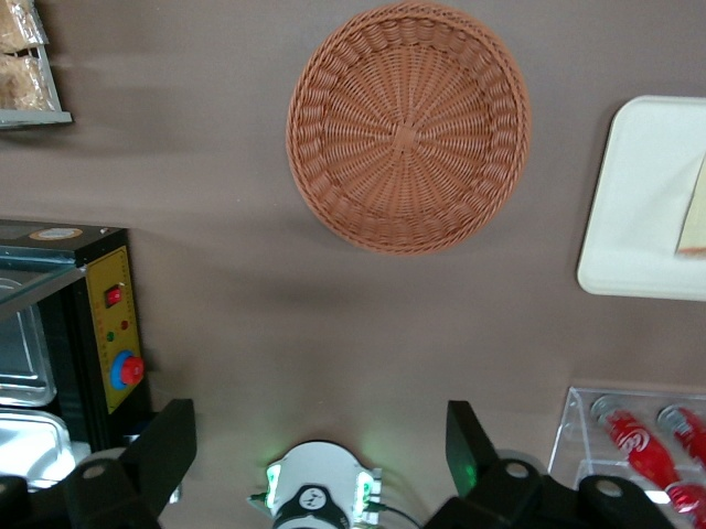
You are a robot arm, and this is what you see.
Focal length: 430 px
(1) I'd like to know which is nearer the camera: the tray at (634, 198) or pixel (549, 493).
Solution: Pixel (549, 493) sits closer.
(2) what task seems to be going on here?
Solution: it looks like a robot is getting ready to handle food items on a table, though nothing is being held yet.
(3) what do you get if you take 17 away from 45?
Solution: 28
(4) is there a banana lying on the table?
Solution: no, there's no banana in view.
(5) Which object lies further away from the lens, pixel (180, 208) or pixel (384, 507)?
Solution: I'd go with pixel (384, 507).
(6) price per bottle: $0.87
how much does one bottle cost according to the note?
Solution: one bottle costs $0.87.
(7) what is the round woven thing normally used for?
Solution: holding bread, fruit or other food
